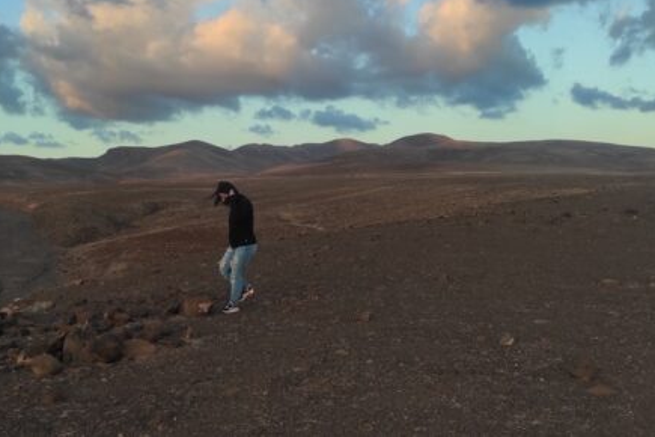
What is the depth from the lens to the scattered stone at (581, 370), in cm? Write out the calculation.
Edge pixels: (568, 367), (599, 376)
Actual span across the line of sight ~ 38.5 cm
Span in pixels = sqrt((599 - 568)**2 + (376 - 367)**2) = 32 px
Focal length ~ 810 px
Depth = focal length * actual span / span in pixels = 810 * 38.5 / 32 = 974.5 cm
